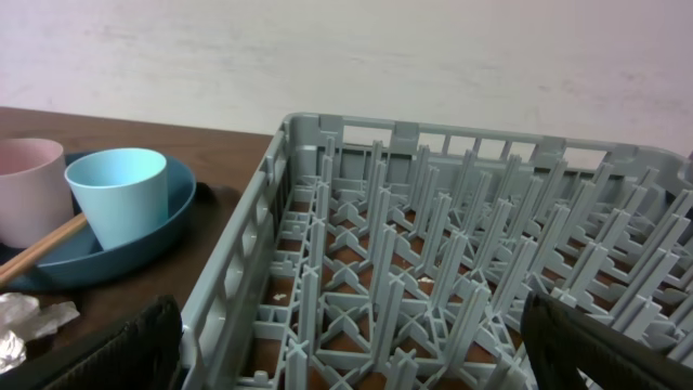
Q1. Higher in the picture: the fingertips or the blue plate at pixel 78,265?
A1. The blue plate at pixel 78,265

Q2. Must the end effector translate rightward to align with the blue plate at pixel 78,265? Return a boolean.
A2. False

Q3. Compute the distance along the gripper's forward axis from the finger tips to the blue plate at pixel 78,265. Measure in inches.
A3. 5.6

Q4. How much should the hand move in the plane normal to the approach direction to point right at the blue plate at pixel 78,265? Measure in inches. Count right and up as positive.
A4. -7.9, -3.4

